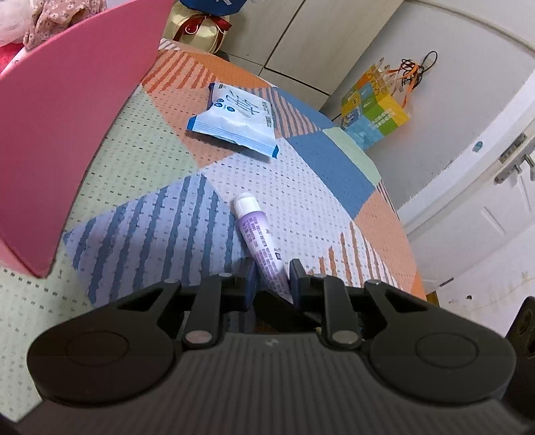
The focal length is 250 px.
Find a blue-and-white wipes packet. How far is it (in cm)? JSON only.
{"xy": [234, 120], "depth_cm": 20.8}
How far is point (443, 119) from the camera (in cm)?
53.6
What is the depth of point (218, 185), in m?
0.200
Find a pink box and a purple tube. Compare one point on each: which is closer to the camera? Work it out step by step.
Pink box: at (67, 134), depth: about 9.2 cm
Purple tube: at (257, 241), depth: about 15.6 cm
Depths: 9.2 < 15.6
Answer: pink box
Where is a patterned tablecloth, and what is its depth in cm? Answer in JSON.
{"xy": [150, 174], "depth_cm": 17.2}
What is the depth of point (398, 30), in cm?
72.3
